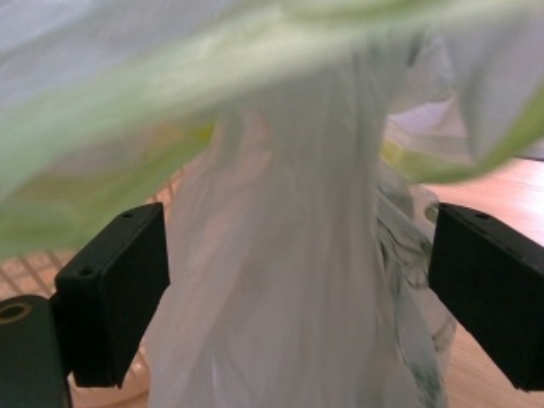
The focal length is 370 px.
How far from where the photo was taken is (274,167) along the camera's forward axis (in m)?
0.109

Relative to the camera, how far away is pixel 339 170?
0.349ft

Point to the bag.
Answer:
(298, 255)

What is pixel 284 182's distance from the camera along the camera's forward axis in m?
0.108

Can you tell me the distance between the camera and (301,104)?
104 mm
